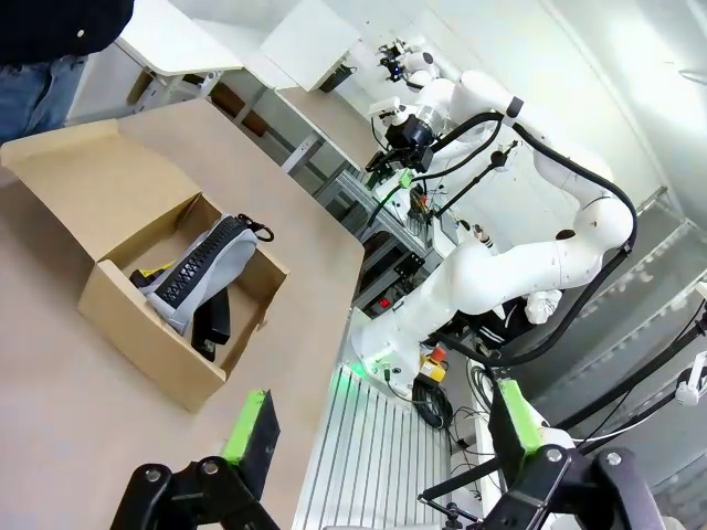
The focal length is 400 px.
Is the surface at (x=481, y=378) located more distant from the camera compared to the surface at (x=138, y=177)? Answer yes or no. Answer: yes
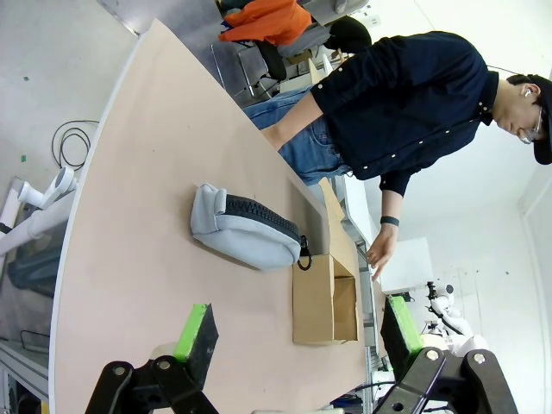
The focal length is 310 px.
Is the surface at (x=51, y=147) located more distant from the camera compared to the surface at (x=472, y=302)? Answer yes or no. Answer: no
